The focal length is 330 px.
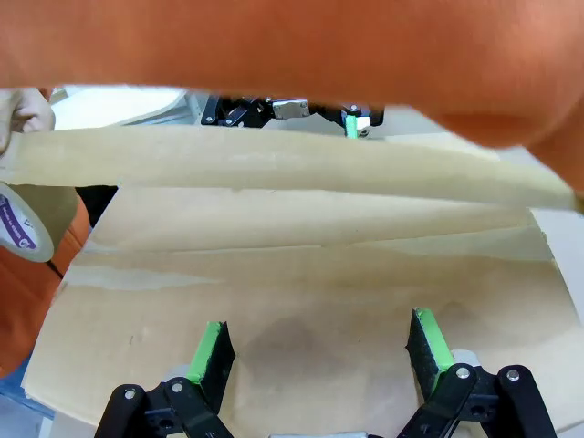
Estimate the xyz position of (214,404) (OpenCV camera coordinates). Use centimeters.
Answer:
(-2.9, 6.8, 11.0)

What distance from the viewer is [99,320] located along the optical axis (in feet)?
0.572

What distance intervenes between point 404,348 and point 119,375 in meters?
0.144

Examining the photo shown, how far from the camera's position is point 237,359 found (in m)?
0.146

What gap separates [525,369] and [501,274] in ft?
0.258

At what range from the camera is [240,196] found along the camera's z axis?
25.5 cm

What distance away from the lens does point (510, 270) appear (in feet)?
0.488

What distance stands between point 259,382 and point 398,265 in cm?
9.2

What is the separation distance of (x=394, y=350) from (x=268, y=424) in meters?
0.064

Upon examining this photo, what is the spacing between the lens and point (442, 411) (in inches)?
2.95

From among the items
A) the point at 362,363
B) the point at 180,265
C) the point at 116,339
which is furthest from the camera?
the point at 180,265

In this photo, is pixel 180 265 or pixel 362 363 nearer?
pixel 362 363

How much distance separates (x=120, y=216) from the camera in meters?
0.260

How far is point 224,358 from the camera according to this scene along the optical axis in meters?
0.129

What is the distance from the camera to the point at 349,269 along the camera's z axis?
0.174m

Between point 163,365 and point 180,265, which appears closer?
point 163,365

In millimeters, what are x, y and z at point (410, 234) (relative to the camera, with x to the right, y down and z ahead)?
(74, 6, 199)

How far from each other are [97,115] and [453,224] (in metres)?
1.046

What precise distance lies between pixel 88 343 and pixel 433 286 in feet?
0.645

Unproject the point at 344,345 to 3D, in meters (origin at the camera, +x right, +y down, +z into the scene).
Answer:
(0.024, 0.055, 0.143)

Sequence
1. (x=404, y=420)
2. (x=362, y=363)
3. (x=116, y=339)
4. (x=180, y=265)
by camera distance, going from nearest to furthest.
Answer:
(x=404, y=420) → (x=362, y=363) → (x=116, y=339) → (x=180, y=265)

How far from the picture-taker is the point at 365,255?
17.8 centimetres
